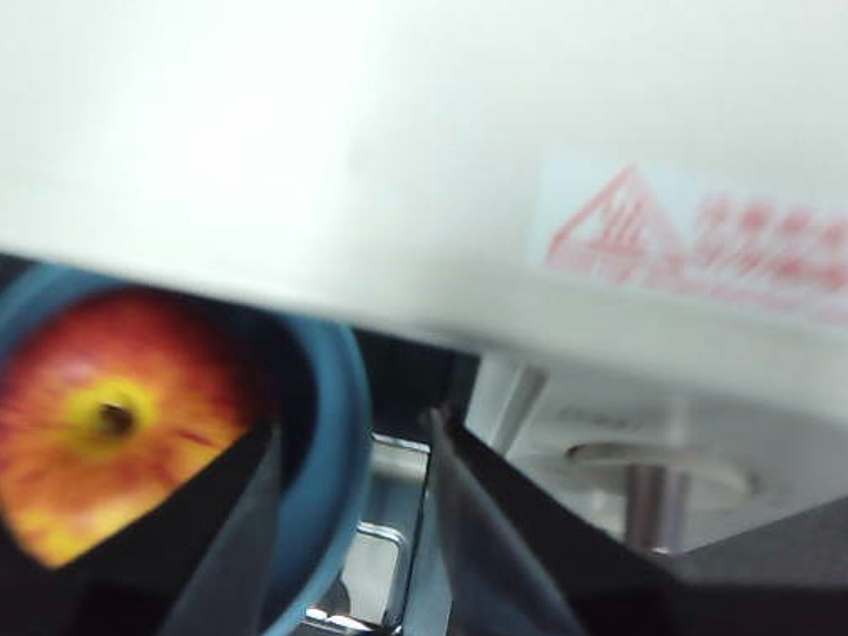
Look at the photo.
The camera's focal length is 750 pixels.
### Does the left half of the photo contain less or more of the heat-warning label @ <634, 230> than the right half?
less

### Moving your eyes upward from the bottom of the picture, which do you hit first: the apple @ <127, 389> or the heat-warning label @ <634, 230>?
the apple

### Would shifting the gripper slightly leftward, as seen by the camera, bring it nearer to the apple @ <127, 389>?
yes

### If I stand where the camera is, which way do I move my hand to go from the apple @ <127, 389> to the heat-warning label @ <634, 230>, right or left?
right

